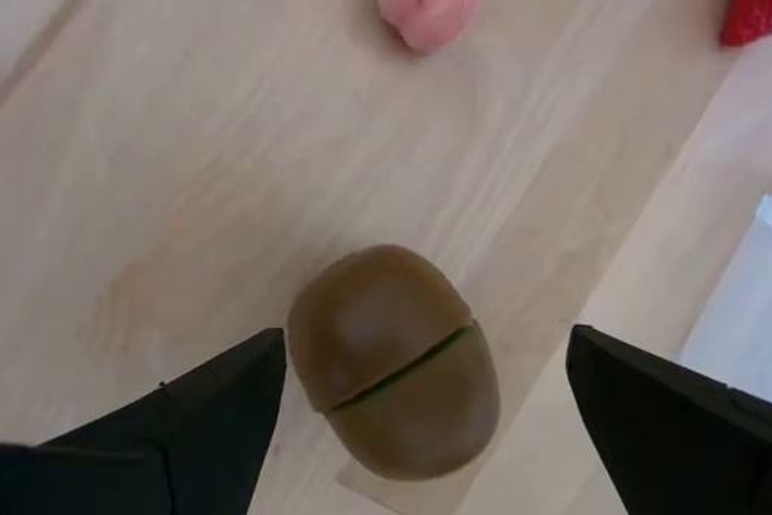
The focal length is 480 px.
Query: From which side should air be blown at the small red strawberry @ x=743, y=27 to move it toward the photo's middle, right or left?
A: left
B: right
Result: B
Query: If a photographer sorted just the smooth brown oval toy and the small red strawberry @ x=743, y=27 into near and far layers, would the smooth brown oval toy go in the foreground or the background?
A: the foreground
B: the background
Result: A
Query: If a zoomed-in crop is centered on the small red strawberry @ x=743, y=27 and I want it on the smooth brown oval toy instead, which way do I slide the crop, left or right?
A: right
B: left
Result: B
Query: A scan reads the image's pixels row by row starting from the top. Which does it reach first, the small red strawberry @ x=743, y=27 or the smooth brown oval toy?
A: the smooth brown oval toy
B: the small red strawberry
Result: B
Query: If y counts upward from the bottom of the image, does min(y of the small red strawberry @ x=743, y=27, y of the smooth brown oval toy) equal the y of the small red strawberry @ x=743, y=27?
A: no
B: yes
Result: A
